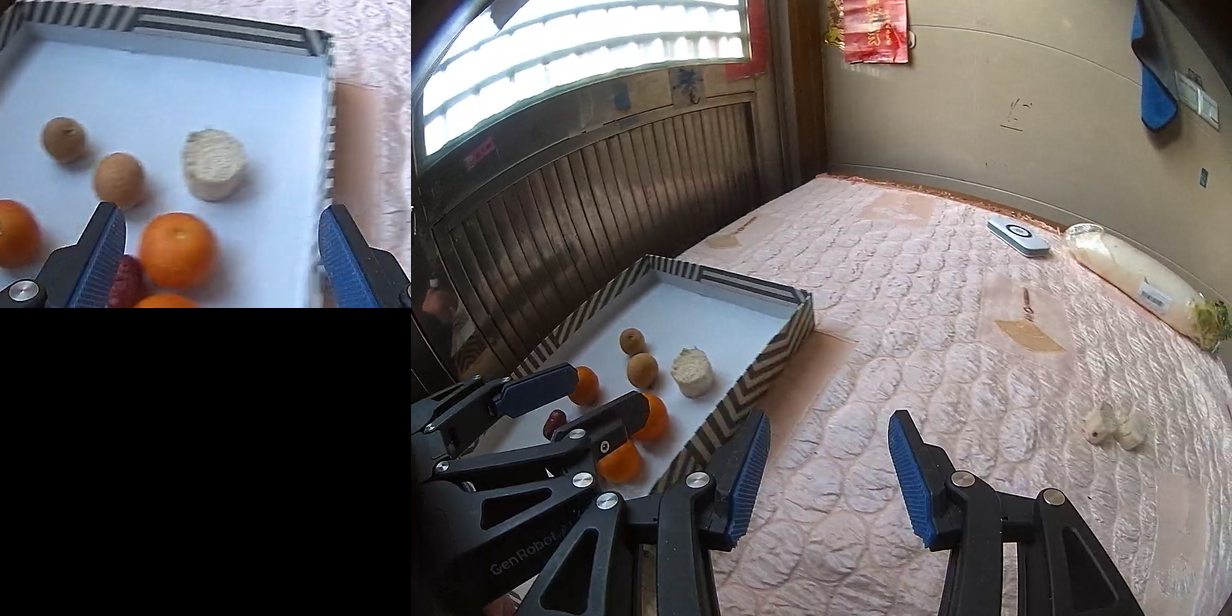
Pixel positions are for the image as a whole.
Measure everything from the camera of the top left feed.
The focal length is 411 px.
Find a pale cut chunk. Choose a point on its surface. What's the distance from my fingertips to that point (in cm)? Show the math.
Where the fingertips would meet: pixel (218, 223), depth ≈ 13.1 cm
Pale cut chunk: pixel (216, 163), depth ≈ 19.7 cm
Forward = object depth - fingertip depth = 19.7 - 13.1 = 6.6 cm
Right of the fingertips ≈ -0.1 cm
Down from the fingertips ≈ -1.2 cm
Distance = √(forward² + right² + down²) = √(6.6² + (-0.1)² + (-1.2)²) = 6.7 cm
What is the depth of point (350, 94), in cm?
25.7
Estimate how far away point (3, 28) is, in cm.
25.6
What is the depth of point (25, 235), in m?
0.164
